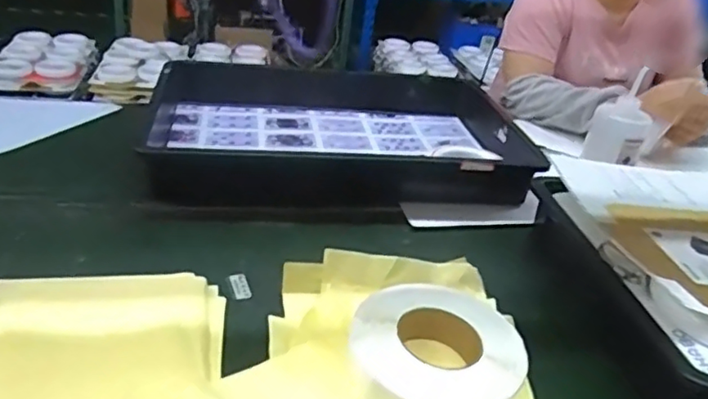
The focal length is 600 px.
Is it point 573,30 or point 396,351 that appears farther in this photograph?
point 573,30

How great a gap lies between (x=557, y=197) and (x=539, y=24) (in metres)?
0.60

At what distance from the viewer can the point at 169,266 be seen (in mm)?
666

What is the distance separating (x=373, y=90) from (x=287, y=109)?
16.4 centimetres

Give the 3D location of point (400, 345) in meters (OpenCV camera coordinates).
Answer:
(0.042, 0.134, 0.552)

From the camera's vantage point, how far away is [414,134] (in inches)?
41.87

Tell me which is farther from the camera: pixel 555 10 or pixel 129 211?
pixel 555 10

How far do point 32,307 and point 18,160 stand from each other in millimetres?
358

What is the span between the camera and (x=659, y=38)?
1255 mm

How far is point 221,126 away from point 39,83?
171.0 cm

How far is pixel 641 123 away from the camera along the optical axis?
87.1cm

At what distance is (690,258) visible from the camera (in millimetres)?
622

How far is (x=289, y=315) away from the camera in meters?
0.63

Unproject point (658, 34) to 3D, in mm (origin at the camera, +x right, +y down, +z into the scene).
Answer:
(635, -343, 1255)

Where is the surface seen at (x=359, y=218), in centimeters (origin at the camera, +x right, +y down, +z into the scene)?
(0.7, 2.6, 80.1)

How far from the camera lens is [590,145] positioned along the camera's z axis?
3.017 feet

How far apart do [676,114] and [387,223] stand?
1.863 feet

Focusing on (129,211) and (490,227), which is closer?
(129,211)

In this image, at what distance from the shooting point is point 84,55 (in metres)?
2.56

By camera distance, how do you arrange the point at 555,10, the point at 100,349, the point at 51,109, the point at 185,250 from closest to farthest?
the point at 100,349 < the point at 185,250 < the point at 51,109 < the point at 555,10

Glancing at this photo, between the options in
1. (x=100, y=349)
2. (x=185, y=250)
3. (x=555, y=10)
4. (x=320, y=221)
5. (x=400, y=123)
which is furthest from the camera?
(x=555, y=10)

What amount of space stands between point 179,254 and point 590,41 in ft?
3.20

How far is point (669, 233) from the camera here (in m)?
0.67
